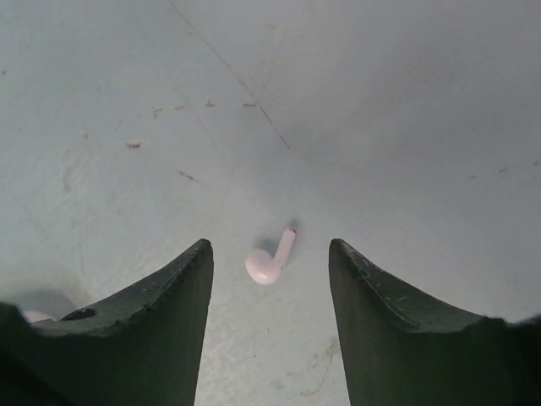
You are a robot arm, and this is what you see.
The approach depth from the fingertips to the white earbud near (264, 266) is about 0.01 m.
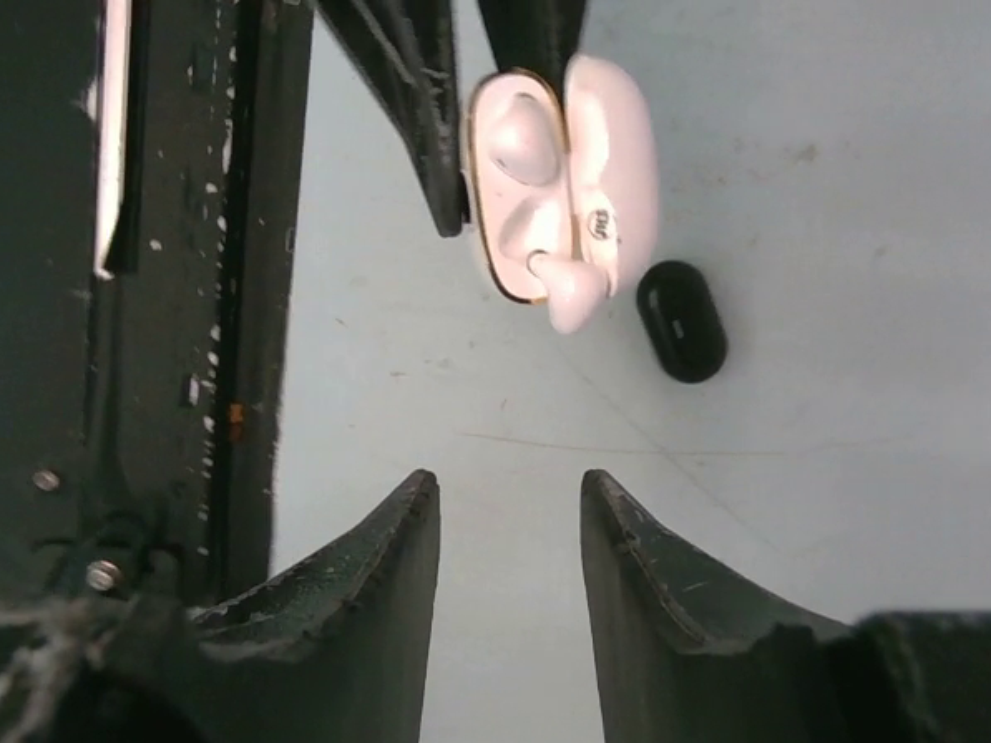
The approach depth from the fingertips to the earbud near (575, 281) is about 0.04 m.
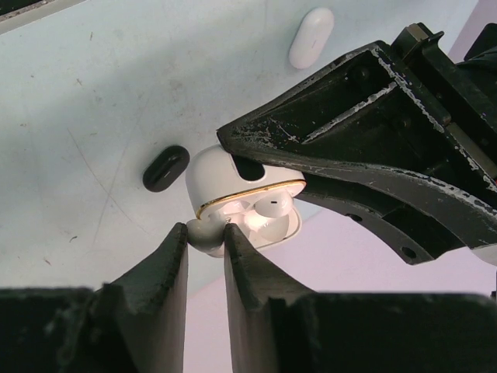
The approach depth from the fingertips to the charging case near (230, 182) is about 0.01 m.
